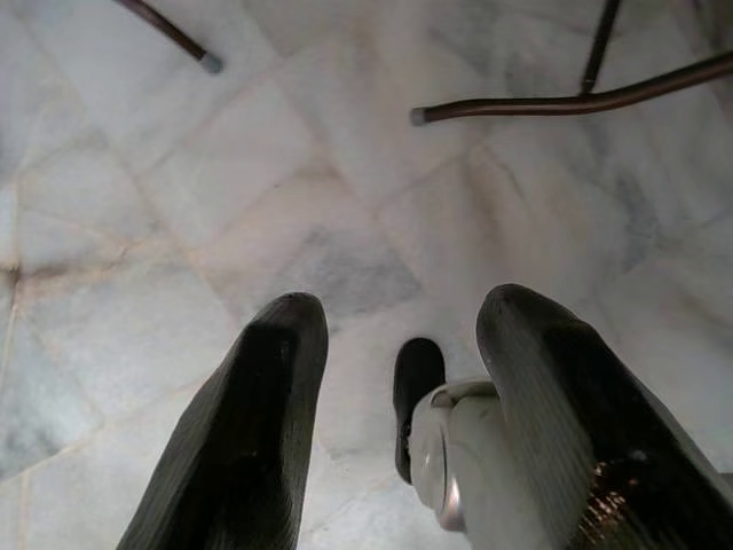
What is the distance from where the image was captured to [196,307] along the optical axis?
0.687 metres

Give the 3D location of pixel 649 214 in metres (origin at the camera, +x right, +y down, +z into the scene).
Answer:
(0.438, -0.093, 0.727)

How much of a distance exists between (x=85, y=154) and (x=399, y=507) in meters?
0.705

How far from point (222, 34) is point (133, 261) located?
1.254 feet

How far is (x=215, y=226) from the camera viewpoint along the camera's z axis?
2.296ft

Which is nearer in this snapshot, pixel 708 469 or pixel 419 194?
pixel 708 469

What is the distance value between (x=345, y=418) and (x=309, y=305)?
614mm

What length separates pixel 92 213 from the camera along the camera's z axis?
70.4cm

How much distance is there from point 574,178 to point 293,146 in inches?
17.14

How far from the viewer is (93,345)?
68.3 centimetres

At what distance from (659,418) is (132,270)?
2.436ft

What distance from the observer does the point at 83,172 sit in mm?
712

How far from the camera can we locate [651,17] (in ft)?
2.761

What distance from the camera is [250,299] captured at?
2.255 feet

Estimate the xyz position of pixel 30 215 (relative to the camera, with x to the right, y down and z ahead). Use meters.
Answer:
(-0.515, -0.089, 0.704)

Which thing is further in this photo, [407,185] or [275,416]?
[407,185]

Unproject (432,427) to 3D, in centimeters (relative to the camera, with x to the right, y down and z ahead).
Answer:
(4.4, 10.8, 32.9)

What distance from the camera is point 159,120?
2.363 feet

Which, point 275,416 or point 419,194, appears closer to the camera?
point 275,416

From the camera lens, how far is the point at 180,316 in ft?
2.250

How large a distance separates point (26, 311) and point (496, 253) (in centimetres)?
70.1
